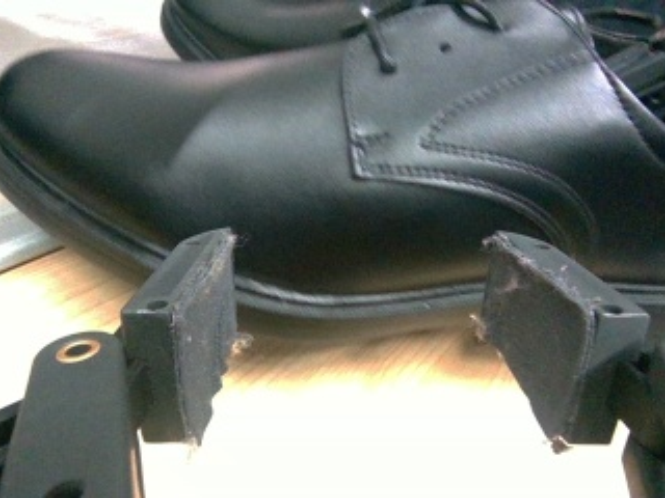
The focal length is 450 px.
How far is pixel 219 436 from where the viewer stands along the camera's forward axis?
15.3 cm

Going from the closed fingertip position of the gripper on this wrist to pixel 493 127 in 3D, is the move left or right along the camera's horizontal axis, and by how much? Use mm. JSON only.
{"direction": "right", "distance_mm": 42}

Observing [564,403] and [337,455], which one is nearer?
[564,403]

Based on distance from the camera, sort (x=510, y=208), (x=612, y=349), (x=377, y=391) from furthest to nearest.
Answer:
(x=377, y=391) > (x=510, y=208) > (x=612, y=349)

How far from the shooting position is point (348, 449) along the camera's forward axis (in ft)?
0.53

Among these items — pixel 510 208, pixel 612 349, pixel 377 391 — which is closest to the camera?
pixel 612 349

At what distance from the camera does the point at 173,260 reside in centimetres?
8.8

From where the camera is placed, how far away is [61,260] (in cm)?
18.5

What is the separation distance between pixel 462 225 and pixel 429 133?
30 mm

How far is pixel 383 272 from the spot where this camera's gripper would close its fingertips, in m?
0.03

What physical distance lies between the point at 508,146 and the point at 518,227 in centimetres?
2.5

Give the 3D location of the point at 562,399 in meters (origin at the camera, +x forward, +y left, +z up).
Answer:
(0.077, -0.039, -0.025)

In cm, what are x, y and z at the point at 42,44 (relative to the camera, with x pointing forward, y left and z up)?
(28.9, 19.1, 13.5)

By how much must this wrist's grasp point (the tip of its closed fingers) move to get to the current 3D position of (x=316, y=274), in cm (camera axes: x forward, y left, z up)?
(2.8, 1.1, -0.1)

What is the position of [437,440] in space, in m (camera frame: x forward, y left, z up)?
(0.171, -0.040, -0.073)

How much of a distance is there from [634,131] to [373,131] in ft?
0.25

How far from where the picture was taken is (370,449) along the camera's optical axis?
0.16m

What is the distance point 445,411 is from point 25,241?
0.19 m

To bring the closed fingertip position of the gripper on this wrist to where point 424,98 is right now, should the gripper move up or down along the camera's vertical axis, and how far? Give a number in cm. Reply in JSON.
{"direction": "up", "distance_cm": 5.5}

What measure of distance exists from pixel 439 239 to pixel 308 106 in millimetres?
58

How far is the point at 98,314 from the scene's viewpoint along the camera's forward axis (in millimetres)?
172

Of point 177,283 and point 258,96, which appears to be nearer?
point 177,283

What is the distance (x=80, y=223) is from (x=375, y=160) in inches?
3.71

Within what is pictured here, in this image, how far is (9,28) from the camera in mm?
294

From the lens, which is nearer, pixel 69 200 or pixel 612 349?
pixel 612 349

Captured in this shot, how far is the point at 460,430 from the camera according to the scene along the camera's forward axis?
176mm

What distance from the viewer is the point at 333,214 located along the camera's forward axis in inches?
5.36
